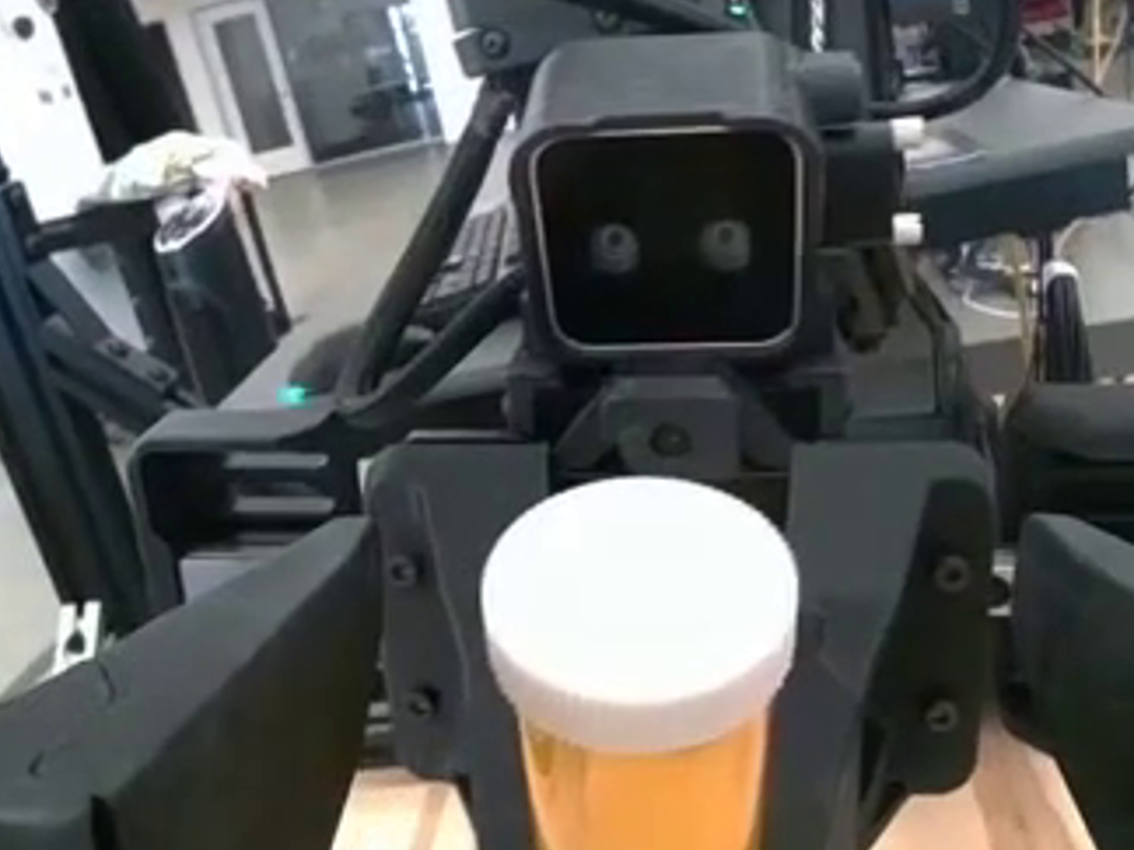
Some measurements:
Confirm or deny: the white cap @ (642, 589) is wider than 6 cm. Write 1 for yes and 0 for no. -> 0
